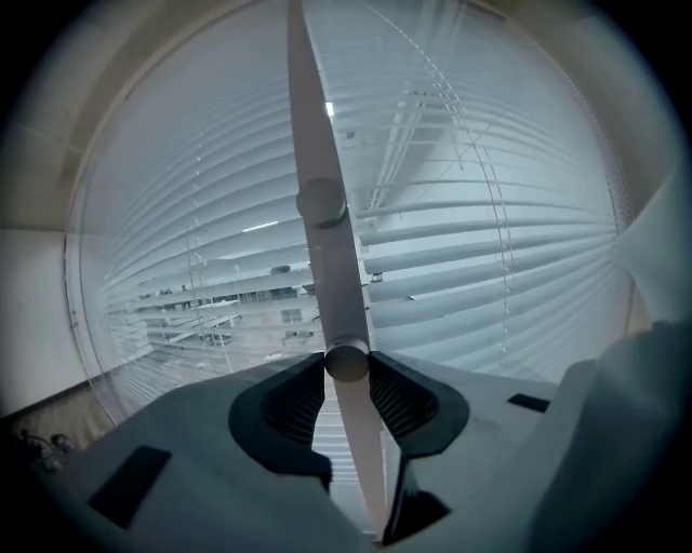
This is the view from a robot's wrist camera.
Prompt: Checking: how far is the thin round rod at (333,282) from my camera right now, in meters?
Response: The camera is separated from the thin round rod at (333,282) by 0.10 m.

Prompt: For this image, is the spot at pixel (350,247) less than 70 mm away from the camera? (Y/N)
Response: N

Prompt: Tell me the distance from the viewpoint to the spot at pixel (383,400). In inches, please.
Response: The camera is separated from the spot at pixel (383,400) by 3 in.

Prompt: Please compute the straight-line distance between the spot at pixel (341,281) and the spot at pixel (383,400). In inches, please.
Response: The actual distance between the spot at pixel (341,281) and the spot at pixel (383,400) is close to 3 in.

